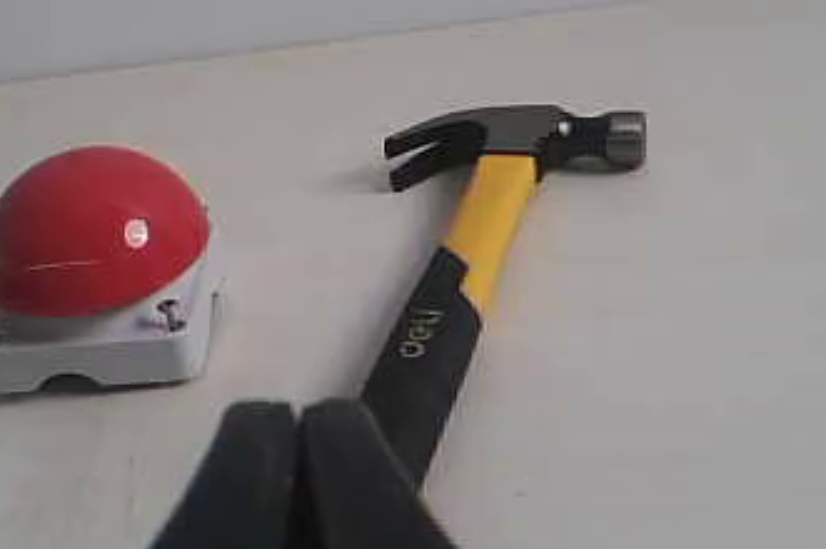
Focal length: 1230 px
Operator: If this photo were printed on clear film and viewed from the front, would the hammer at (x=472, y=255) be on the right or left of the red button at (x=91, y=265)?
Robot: right
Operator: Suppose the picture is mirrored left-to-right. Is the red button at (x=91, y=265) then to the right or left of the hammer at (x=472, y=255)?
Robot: right
